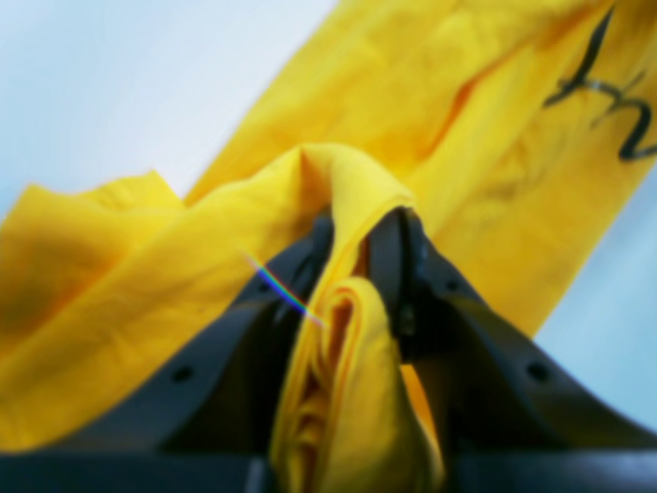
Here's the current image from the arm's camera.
distance camera the T-shirt seen at x=466, y=131
I need it in centimetres.
14.7 cm

closer one? the surface at x=466, y=90 / the surface at x=385, y=241
the surface at x=385, y=241

Compute the depth difference, the surface at x=30, y=161 minus the surface at x=500, y=148. I need it in centimetres.
2.3 cm

Does the surface at x=225, y=72 lie beyond 29 cm of the camera?
no

Checking: how far is the surface at x=169, y=31 from my camera right now in centimetres?
16.6 cm

How far does the T-shirt seen at x=466, y=131 sit from the surface at x=225, y=72 in centimetres?
10.4 cm

I'd like to know the distance between the surface at x=466, y=90 and the surface at x=169, y=31. I need it in centimetres.
12.8 cm

